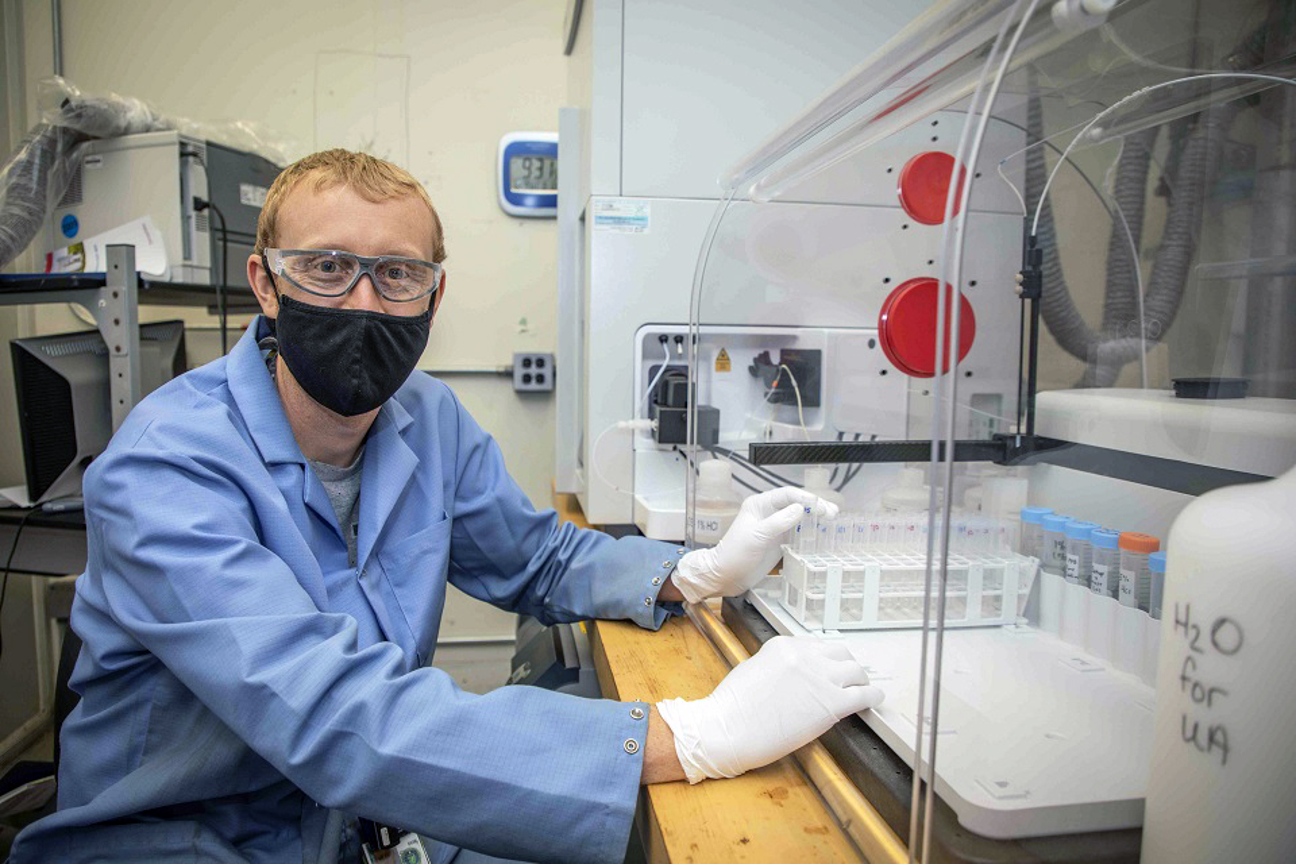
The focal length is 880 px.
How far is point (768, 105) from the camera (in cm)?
144.3
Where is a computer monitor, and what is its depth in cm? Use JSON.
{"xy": [78, 400], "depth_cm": 167.1}
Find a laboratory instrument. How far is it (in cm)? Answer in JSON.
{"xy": [161, 207], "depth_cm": 175.5}
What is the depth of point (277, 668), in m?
0.777
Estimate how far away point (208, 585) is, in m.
0.803
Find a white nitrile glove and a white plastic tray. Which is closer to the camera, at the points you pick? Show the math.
White nitrile glove: pixel (768, 706), depth ≈ 80.5 cm
White plastic tray: pixel (1011, 725), depth ≈ 70.0 cm
Comparison: 70.0 < 80.5
Closer: white plastic tray
